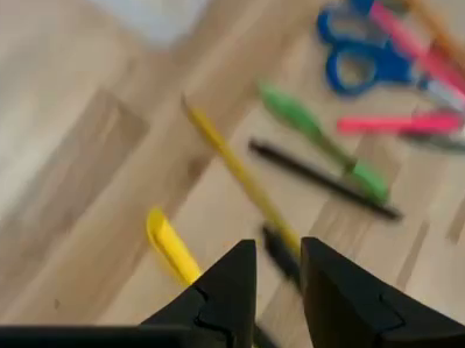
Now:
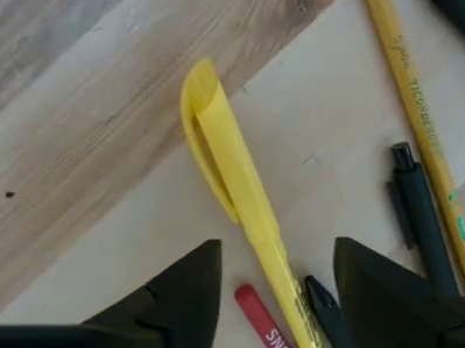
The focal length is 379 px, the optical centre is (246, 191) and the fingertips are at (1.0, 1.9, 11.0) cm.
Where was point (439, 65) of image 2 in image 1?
[273, 182]
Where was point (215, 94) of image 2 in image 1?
[162, 223]
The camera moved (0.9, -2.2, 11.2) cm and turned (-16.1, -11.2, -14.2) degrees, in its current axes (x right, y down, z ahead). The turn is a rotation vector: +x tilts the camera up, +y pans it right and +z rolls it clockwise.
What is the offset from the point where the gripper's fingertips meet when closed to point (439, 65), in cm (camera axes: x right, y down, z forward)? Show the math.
Match in image 1: (273, 182)
Lens distortion: small
With the camera's turn undone = (273, 182) rotated by (16.1, 11.2, 14.2) degrees = (368, 88)
Shift in x = 368 - 439 = -71 px
Pixels from centre = 368 - 246 = 122 px
Depth = (focal length * move right - pixels from centre * move ahead) / shift = (379 * 0.9 - 122 * 11.2) / (-71) = (341.1 - 1366.4) / (-71) = -1025.3 / (-71) = 14.4 cm
Right of the camera = (x - centre x) * depth / focal length = (439 - 246) * 14.4 / 379 = 7.3 cm
Down from the camera = (y - centre y) * depth / focal length = (65 - 191) * 14.4 / 379 = -4.8 cm
From the fingertips = (right, down, depth) - fingertips = (7.3, -4.8, 14.4) - (1.0, 1.9, 11.0) = (6.3, -6.7, 3.4) cm
Between the fingers? no
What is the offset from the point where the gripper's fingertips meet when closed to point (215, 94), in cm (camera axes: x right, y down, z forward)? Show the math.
Match in image 1: (162, 223)
Lens distortion: small
With the camera's turn undone = (162, 223) rotated by (16.1, 11.2, 14.2) degrees = (244, 104)
Shift in x = 244 - 215 = 29 px
Pixels from centre = 244 - 246 = -2 px
Depth = (focal length * move right - pixels from centre * move ahead) / shift = (379 * 0.9 - (-2) * 11.2) / 29 = (341.1 - (-22.4)) / 29 = 363.5 / 29 = 12.5 cm
Right of the camera = (x - centre x) * depth / focal length = (215 - 246) * 12.5 / 379 = -1.0 cm
Down from the camera = (y - centre y) * depth / focal length = (94 - 191) * 12.5 / 379 = -3.2 cm
From the fingertips = (right, down, depth) - fingertips = (-1.0, -3.2, 12.5) - (1.0, 1.9, 11.0) = (-2.0, -5.1, 1.5) cm
Between the fingers? no
